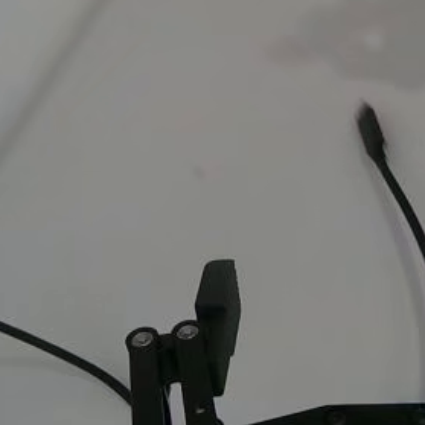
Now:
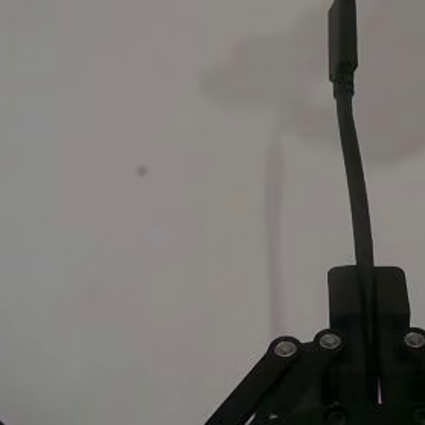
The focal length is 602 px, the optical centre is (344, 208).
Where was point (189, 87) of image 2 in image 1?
[233, 110]
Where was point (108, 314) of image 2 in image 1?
[179, 293]
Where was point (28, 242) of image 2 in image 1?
[111, 246]
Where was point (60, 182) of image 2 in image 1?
[133, 196]
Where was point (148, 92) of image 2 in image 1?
[200, 118]
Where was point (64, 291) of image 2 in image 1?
[143, 280]
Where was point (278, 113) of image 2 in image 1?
[306, 122]
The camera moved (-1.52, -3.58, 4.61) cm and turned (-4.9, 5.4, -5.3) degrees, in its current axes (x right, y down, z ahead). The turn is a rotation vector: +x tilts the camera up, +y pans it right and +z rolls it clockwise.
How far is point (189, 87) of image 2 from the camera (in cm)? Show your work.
Same point in image 1: (233, 110)
Lens distortion: small
Corrected for the turn = (233, 110) rotated by (4.9, -5.4, 5.3) degrees = (183, 41)
Shift in y = 41 − 87 = -46 px
Pixels from centre = 41 − 208 = -167 px
Depth = (focal length × move down − pixels from centre × move ahead) / shift = (602 × (-3.58) − (-167) × 4.61) / (-46) = (-2155.16 − (-769.87)) / (-46) = -1385.29 / (-46) = 30.1 cm
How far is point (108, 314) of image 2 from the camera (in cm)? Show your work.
Same point in image 1: (179, 293)
Lens distortion: small
Corrected for the turn = (179, 293) rotated by (4.9, -5.4, 5.3) degrees = (113, 224)
Shift in y = 224 − 314 = -90 px
Pixels from centre = 224 − 208 = 16 px
Depth = (focal length × move down − pixels from centre × move ahead) / shift = (602 × (-3.58) − 16 × 4.61) / (-90) = (-2155.16 − 73.76) / (-90) = -2228.92 / (-90) = 24.8 cm
